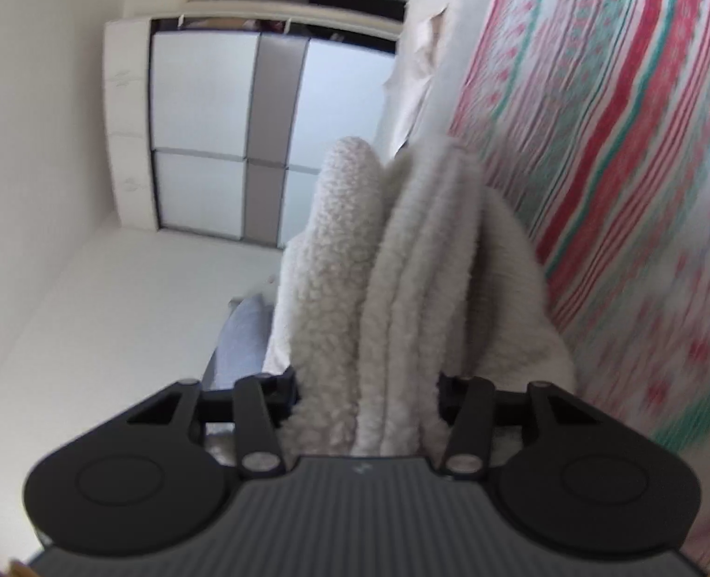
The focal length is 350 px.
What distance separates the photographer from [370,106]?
181.5 centimetres

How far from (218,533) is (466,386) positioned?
0.257ft

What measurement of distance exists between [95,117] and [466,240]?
9.631 ft

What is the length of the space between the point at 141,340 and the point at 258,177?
132.1cm

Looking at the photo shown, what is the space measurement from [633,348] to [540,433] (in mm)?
92

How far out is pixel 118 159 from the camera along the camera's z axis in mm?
2006

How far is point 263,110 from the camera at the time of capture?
6.045ft

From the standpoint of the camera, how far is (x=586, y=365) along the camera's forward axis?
137 mm

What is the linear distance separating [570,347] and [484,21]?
404 millimetres

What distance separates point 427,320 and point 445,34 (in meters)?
0.591

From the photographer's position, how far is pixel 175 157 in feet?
6.766

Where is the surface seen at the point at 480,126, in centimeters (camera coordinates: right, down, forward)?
(13.2, -17.0, 31.7)

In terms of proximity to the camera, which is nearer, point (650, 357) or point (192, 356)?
point (650, 357)

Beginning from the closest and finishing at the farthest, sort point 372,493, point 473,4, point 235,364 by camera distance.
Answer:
1. point 372,493
2. point 473,4
3. point 235,364

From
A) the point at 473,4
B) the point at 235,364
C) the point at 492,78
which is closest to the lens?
the point at 492,78

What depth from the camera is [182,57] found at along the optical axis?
5.114 feet

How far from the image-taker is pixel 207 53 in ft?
5.132

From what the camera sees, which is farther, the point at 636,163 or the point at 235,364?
the point at 235,364

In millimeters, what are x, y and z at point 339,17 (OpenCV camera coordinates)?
(-101, -1569, 1546)

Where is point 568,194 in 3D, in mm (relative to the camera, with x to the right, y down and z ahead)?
(126, -55, 170)

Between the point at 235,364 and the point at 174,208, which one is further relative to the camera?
the point at 174,208

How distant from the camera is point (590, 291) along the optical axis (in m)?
0.145

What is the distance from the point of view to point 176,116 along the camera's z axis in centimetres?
184.2
